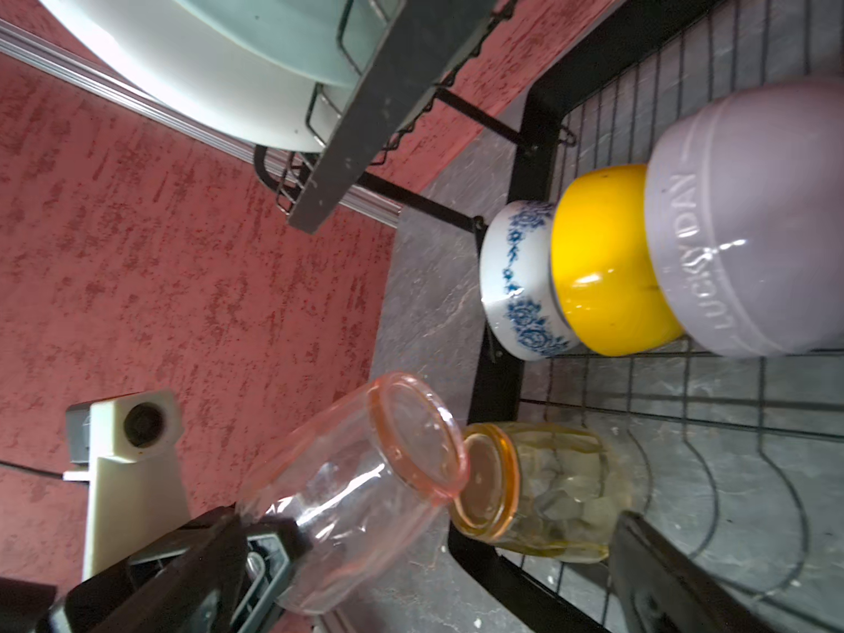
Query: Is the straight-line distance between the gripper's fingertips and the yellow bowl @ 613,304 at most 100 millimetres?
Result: No.
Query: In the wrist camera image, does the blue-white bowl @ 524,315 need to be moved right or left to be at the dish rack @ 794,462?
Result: right
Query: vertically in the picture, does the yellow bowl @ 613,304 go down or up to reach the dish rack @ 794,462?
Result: down
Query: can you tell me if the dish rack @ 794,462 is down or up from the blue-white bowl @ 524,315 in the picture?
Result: down
